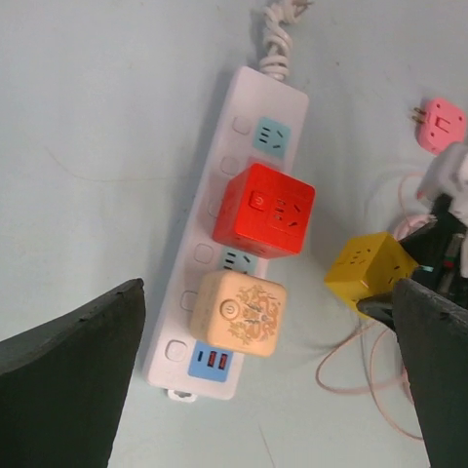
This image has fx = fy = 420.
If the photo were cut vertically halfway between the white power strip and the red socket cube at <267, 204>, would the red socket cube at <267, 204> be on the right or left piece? Right
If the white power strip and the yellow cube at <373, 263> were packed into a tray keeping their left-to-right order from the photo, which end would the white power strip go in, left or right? Left
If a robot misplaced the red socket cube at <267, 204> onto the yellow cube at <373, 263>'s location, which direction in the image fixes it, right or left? Left
